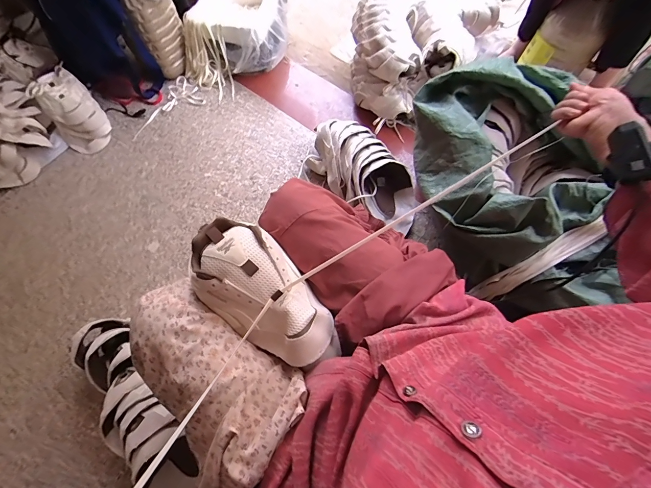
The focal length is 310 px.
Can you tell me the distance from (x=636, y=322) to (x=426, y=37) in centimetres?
108.6

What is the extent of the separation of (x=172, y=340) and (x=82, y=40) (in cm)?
125.0

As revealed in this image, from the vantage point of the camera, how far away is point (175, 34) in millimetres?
1130

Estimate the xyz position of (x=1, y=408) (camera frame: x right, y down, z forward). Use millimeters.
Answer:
(-793, 402, 767)

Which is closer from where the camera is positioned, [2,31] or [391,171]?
[391,171]

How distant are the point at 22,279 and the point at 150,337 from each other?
2.741 feet

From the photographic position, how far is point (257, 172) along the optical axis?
3.368 ft

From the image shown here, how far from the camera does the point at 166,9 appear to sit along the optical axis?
3.437 ft

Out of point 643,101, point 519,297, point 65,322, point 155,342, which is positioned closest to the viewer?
point 155,342

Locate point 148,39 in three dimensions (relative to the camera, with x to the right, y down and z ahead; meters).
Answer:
(-0.604, -0.700, 1.070)

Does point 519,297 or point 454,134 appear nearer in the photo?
point 454,134

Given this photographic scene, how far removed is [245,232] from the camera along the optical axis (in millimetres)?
426

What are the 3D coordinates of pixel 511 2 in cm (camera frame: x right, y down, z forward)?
(97.1, -126.2, 163.8)

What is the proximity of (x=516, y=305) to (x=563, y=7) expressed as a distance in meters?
1.035

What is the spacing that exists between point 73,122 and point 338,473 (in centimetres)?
128.9

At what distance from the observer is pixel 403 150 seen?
1.090 metres

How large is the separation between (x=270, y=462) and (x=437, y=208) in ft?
1.575

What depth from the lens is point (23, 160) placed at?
1.031 metres

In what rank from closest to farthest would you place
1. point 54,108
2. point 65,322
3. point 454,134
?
point 454,134, point 65,322, point 54,108

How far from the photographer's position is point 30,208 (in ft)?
3.296

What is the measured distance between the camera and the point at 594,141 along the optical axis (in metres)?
0.453

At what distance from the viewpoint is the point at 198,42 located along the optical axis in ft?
3.688
